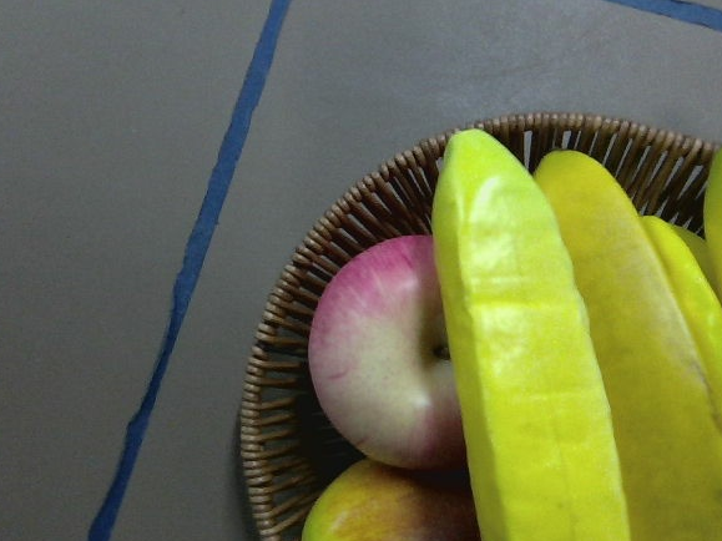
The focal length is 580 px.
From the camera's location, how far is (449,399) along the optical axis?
0.172 metres

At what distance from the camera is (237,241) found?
0.868ft

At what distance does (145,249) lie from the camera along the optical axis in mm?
267

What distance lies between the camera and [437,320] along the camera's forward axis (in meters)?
0.176

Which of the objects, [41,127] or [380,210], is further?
[41,127]

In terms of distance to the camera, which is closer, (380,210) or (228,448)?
(380,210)

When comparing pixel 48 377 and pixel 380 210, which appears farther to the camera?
pixel 48 377

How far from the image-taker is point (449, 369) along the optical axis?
174mm

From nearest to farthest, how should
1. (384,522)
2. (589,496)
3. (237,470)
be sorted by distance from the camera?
(589,496) < (384,522) < (237,470)

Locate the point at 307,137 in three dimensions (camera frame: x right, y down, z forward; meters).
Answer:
(-0.025, -0.061, 0.267)

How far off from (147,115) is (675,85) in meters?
0.243

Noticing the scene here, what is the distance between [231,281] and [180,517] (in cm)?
10.6

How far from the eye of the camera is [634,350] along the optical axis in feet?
0.501

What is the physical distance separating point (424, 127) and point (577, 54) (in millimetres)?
77

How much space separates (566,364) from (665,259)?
0.059 meters

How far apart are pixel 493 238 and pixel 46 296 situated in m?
0.217

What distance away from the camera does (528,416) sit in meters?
0.136

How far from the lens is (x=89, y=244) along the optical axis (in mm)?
269

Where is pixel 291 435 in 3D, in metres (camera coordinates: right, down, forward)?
(-0.027, 0.065, 0.226)

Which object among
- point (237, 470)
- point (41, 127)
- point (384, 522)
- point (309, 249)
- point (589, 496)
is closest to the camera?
point (589, 496)

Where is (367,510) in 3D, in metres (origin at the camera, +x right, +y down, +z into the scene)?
(0.002, 0.078, 0.187)

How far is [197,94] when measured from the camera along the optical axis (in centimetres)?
27.3

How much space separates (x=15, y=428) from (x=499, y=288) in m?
0.235
